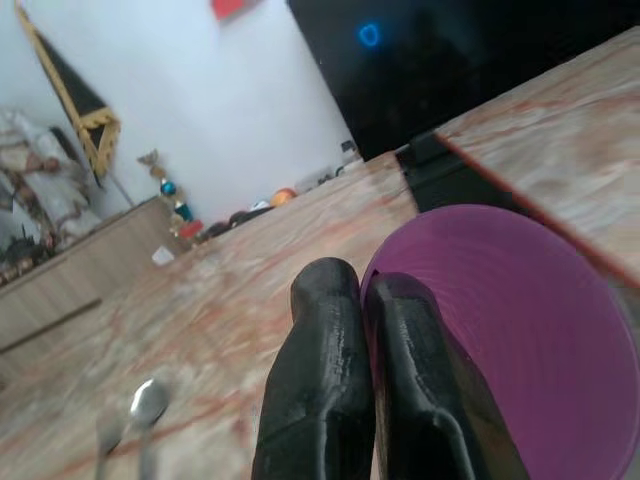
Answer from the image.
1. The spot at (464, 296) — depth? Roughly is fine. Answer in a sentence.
I'd say 12 centimetres.
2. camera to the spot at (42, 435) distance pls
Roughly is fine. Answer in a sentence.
It's roughly 50 centimetres from the lens.
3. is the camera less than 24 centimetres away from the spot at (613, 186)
no
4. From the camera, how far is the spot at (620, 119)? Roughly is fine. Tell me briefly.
Maybe 48 centimetres.
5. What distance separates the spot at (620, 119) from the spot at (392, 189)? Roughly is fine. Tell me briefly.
Straight line: 33 centimetres.
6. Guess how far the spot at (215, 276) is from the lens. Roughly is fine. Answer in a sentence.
The spot at (215, 276) sits about 76 centimetres away.
